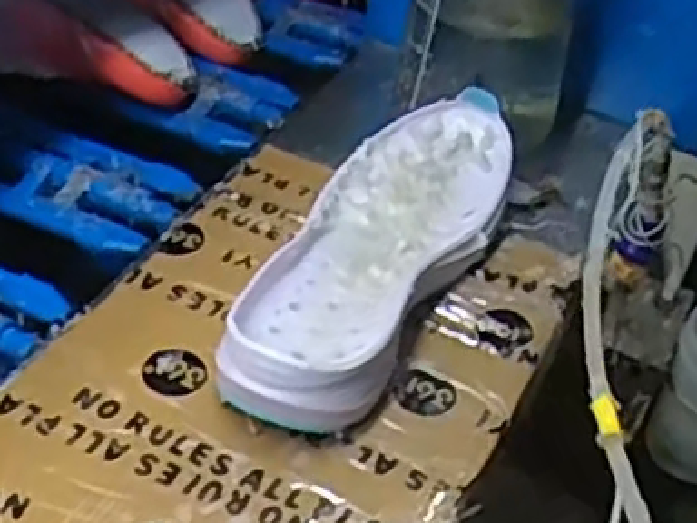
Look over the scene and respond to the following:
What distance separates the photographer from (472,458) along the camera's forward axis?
55.3 centimetres

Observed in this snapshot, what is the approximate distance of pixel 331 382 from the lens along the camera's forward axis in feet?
1.753

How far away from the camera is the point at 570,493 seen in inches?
44.09

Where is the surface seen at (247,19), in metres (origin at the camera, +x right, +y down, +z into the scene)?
(-0.085, -0.205, 0.914)

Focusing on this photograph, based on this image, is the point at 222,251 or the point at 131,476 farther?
the point at 222,251

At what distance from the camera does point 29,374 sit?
56.6 centimetres

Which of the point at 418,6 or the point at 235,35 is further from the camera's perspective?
the point at 235,35

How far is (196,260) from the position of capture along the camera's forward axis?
2.110ft

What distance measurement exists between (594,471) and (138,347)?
0.654 metres

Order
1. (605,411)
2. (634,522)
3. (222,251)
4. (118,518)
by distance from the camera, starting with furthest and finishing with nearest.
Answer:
1. (222,251)
2. (118,518)
3. (605,411)
4. (634,522)

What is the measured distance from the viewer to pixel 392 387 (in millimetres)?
580

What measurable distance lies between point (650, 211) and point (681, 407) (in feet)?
0.580

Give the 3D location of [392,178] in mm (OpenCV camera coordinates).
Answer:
(28, -53, 684)

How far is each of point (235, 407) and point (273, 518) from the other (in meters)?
0.061

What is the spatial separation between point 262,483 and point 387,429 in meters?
0.074

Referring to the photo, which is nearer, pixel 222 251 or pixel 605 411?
pixel 605 411

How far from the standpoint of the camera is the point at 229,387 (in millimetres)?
542

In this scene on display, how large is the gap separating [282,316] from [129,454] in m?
0.110

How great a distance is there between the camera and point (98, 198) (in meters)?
0.739

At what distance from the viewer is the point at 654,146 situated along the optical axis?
621 mm

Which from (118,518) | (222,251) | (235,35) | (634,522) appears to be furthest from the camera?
(235,35)

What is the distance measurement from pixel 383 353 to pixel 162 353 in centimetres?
12.1

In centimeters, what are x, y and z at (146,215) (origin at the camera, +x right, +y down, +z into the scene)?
(-13.7, -3.1, 73.0)
